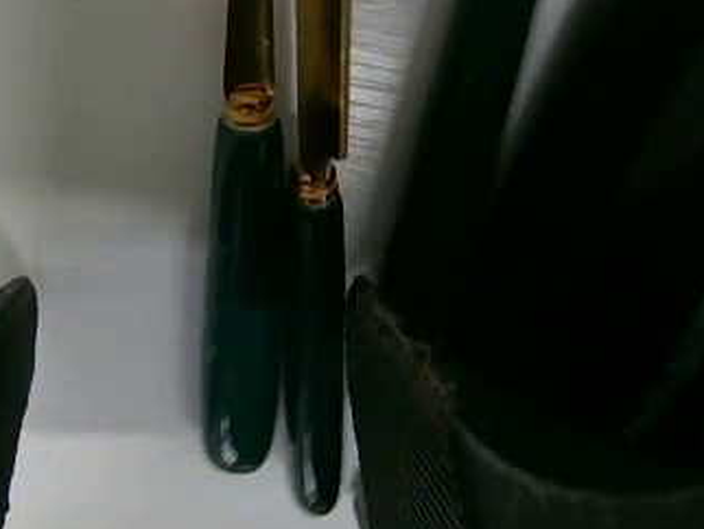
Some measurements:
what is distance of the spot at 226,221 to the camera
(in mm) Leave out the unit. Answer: 138
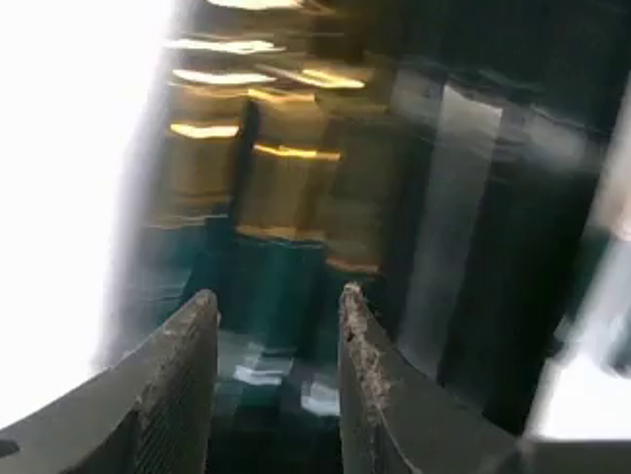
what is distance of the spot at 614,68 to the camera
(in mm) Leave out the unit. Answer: 365
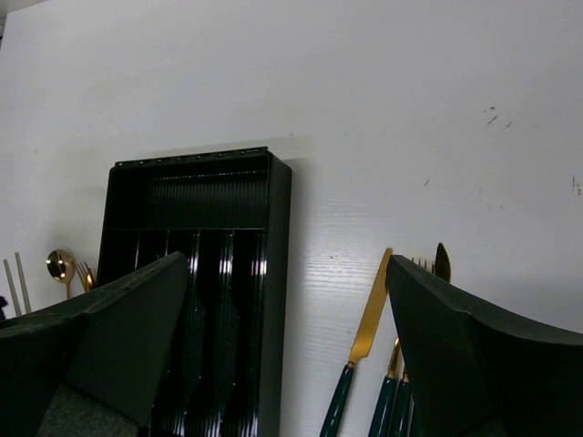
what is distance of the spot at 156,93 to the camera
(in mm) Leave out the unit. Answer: 490
